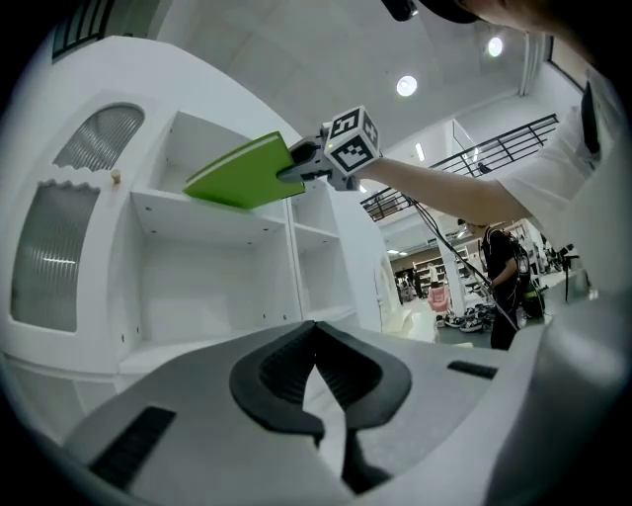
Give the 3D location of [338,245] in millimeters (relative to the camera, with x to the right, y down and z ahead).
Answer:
(99, -28, 648)

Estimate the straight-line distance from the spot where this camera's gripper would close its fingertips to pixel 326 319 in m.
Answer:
0.378

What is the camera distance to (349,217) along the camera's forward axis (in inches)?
55.70

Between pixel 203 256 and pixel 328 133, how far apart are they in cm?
50.7

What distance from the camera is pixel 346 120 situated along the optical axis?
19.1 centimetres

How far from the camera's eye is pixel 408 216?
10.774 ft

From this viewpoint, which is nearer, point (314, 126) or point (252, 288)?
point (252, 288)

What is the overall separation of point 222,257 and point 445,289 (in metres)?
5.238

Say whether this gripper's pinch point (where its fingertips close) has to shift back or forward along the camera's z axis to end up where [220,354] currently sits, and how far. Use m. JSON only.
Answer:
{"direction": "back", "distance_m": 0.051}

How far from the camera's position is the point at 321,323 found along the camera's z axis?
102mm

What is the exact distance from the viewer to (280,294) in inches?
16.85

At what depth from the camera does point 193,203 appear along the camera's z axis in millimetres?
259

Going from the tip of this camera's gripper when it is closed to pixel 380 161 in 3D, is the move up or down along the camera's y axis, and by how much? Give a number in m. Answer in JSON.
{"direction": "up", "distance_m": 0.231}

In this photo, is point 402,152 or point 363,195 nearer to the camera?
point 402,152

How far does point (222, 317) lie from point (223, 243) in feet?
0.844

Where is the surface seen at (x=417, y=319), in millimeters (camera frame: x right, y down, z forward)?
(1200, 803, 1474)

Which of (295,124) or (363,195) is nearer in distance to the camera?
(295,124)

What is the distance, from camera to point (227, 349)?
6.4 centimetres

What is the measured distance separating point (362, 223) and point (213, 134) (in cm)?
157.6

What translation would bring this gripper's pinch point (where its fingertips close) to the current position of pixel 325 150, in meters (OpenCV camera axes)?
(0.007, -0.211, 0.095)

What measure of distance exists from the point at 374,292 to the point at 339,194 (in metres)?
1.022

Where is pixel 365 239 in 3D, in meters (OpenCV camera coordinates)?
(0.543, -0.134, 1.562)

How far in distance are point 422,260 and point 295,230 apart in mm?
7661

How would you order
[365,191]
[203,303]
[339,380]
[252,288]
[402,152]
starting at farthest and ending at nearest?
[365,191]
[402,152]
[252,288]
[203,303]
[339,380]

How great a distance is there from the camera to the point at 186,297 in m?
0.364

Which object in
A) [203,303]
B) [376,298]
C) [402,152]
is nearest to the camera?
[203,303]

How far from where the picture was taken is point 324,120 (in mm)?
3253
